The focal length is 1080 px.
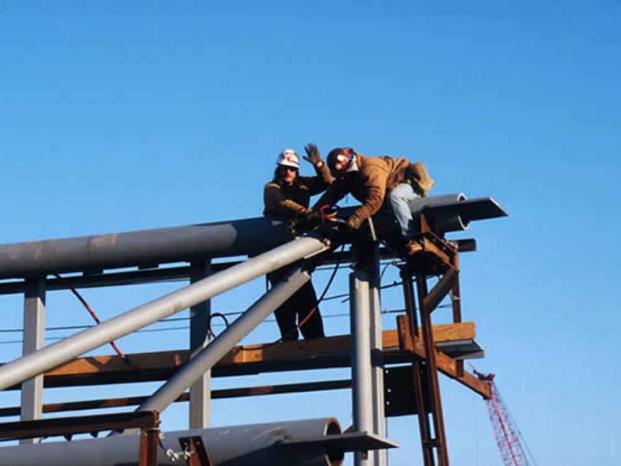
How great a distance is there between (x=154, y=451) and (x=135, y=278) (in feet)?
29.8

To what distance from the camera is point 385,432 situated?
1647cm

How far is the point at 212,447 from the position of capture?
37.9 ft

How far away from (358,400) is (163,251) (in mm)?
4101

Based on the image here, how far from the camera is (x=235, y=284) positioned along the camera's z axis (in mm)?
15477

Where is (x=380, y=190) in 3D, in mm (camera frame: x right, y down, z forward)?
(1051, -634, 16156)

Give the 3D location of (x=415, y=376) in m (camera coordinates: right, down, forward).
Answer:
(1.63, 2.22, 16.80)

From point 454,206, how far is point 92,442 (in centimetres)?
684

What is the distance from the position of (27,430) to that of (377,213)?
314 inches

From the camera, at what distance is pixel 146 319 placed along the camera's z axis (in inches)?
556

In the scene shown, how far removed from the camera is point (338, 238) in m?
16.7

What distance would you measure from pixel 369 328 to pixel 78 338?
5.11 metres

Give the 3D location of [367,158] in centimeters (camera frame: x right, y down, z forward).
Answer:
(86, -112, 1639)

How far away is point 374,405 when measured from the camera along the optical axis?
16172 millimetres

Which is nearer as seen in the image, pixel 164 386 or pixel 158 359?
pixel 164 386

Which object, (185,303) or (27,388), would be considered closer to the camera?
(185,303)

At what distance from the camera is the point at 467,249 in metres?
17.7

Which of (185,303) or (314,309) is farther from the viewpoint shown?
(314,309)

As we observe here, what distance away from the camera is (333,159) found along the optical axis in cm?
1611

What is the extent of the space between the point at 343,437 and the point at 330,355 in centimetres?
617

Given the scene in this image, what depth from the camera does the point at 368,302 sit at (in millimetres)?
16875
